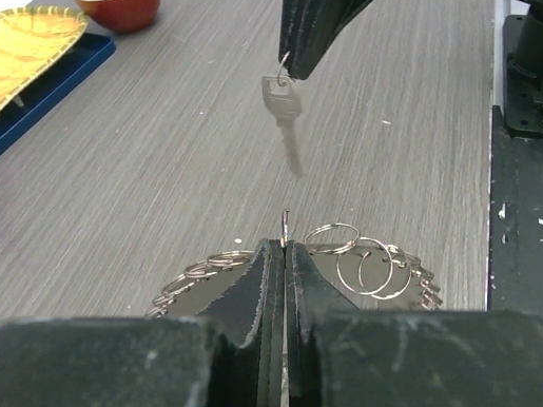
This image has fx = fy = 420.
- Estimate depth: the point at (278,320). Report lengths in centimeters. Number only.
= 8.6
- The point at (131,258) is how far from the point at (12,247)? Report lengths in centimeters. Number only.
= 11.5
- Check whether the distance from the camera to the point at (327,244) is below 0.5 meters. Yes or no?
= yes
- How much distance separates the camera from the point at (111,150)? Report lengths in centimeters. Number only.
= 43.0
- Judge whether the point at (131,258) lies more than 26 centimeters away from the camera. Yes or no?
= yes
